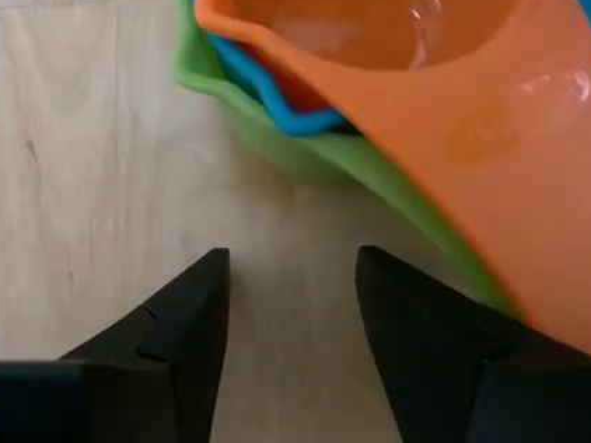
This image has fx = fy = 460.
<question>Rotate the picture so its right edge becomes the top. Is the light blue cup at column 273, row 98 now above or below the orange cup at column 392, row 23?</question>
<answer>below</answer>
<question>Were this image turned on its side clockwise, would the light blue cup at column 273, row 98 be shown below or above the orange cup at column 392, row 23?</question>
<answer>above</answer>
